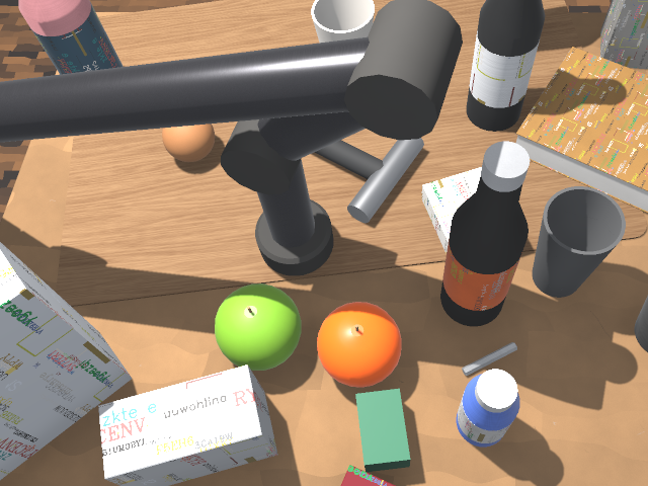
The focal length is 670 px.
1. Which is the far one, the point at (x=322, y=195) or the bottle at (x=488, y=408)?
the point at (x=322, y=195)
2. 320 millimetres: is the ball at (x=188, y=142) farther than that from the camera? (yes/no)
yes
3. The point at (x=556, y=322) or the point at (x=627, y=37), which one's closer?
the point at (x=556, y=322)
4. Need the closer of the point at (x=234, y=31) and the point at (x=427, y=248) to the camera.
the point at (x=427, y=248)
5. What is the distance between the camera and the book at (x=638, y=139)?
672 millimetres
6. From the ball at (x=188, y=142), how far is the bottle at (x=488, y=408)?
409 millimetres
7. distance the point at (x=322, y=195) and the book at (x=638, y=139)
327 millimetres
8. Give the depth of the point at (x=581, y=317) relative to the camera.
628 millimetres
